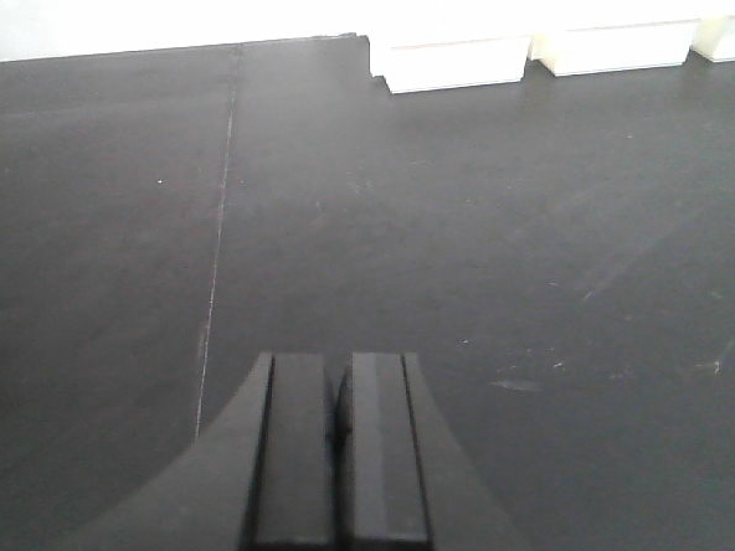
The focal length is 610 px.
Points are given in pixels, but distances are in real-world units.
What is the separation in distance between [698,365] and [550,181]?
0.178 m

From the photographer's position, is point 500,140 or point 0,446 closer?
point 0,446

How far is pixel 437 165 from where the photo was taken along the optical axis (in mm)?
464

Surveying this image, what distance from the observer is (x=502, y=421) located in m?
0.277

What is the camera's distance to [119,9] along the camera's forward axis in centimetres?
69.2

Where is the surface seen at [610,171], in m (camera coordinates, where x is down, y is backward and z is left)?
(-0.075, -0.445, -0.173)

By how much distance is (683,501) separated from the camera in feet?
0.811

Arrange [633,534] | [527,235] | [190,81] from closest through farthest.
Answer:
[633,534]
[527,235]
[190,81]

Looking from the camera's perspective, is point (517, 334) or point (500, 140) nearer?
point (517, 334)

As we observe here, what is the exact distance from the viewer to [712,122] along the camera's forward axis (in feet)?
1.629

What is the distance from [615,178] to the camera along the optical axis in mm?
436

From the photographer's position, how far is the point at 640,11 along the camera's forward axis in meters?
0.525

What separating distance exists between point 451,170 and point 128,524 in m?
0.414

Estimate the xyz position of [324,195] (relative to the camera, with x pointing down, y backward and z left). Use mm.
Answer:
(-58, -440, 31)

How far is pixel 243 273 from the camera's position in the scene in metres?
0.369

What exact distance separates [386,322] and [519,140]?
0.234m

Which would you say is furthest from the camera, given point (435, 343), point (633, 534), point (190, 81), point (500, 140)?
point (190, 81)

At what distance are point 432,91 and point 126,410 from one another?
41.7 cm

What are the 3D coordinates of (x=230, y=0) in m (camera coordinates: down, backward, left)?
(-0.329, -0.712, 0.164)

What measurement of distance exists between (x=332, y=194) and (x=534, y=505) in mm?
261

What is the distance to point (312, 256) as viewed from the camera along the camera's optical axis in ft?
1.250

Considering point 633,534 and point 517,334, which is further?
point 517,334
